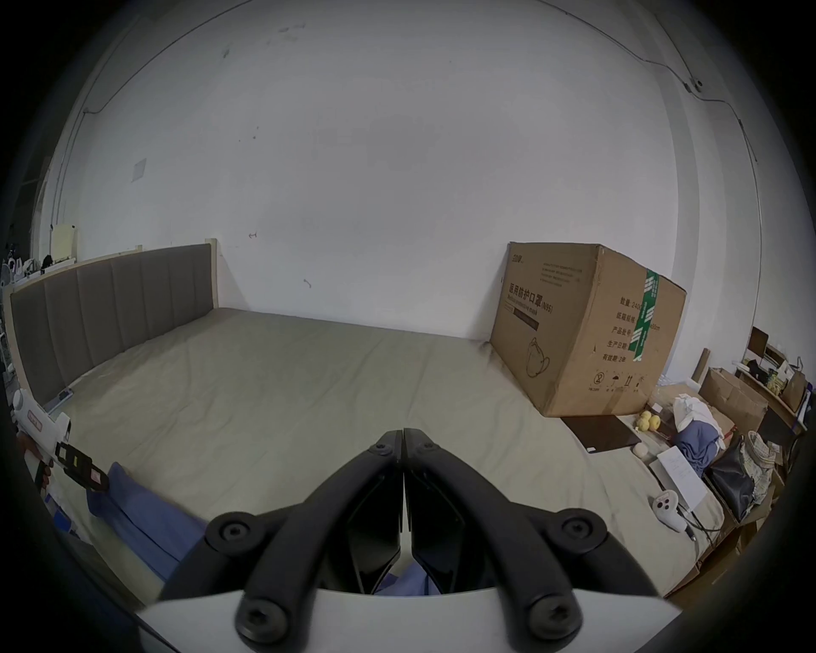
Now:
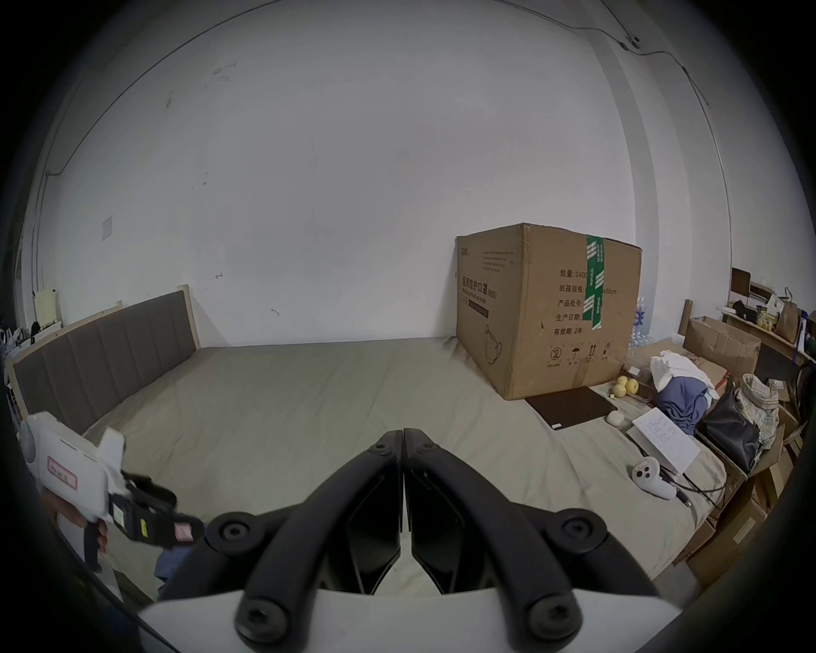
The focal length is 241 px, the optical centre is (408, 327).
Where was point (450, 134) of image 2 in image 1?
[519, 138]
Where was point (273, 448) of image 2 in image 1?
[300, 436]
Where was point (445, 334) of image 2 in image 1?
[479, 338]
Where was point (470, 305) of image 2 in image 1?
[516, 313]
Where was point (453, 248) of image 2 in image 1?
[504, 252]
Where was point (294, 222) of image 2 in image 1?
[345, 193]
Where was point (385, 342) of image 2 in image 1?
[419, 335]
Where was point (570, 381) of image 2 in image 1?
[602, 408]
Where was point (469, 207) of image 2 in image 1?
[526, 214]
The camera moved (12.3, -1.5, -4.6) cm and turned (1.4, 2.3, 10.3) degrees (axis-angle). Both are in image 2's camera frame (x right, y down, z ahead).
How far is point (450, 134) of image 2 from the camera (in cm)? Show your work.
In image 1: (519, 138)
Lens distortion: too large to triangulate
Depth by eye ≈ 94.6 cm
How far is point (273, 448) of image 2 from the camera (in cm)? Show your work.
In image 1: (300, 436)
Lens distortion: too large to triangulate
Depth by eye ≈ 46.6 cm
